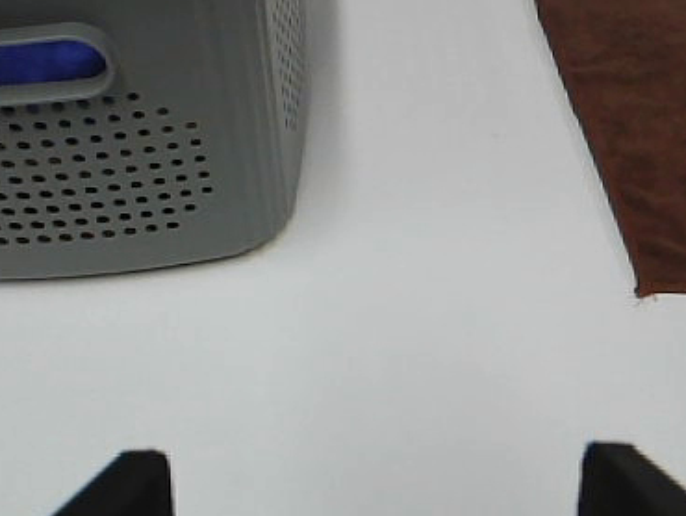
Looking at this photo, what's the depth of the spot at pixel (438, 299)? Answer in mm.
456 mm
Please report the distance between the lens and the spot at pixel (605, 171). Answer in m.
0.505 m
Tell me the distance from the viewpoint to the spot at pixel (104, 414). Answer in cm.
42.6 cm
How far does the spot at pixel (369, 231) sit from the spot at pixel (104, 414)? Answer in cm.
16.4 cm
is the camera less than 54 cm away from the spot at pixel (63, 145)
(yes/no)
Yes
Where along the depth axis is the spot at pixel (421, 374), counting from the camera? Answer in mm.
428 mm
